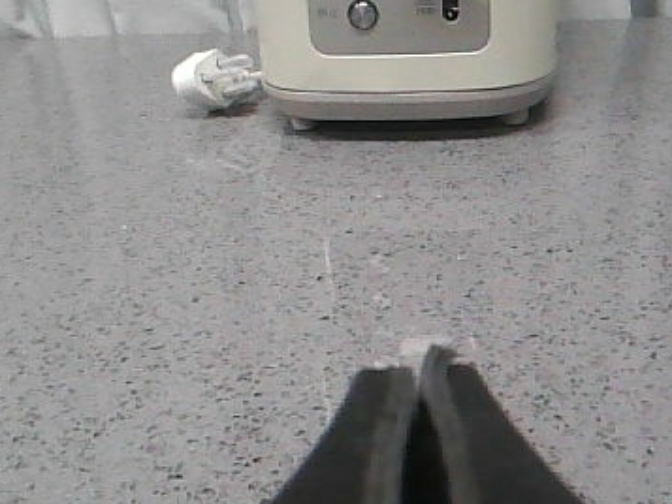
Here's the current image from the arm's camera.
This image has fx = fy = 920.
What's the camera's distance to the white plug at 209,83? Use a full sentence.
The depth of the white plug at 209,83 is 49 cm.
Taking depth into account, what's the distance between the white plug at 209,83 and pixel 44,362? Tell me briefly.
Straight-line distance, the white plug at 209,83 to pixel 44,362: 23 cm.
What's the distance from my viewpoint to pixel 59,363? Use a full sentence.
Pixel 59,363 sits 30 cm from the camera.
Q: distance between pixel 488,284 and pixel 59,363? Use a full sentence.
The distance of pixel 488,284 from pixel 59,363 is about 14 cm.
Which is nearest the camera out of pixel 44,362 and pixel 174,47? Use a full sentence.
Between pixel 44,362 and pixel 174,47, the lens is nearest to pixel 44,362.
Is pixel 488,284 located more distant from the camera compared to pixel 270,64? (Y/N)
N
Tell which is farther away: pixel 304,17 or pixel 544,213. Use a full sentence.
Between pixel 304,17 and pixel 544,213, the more distant from the lens is pixel 304,17.
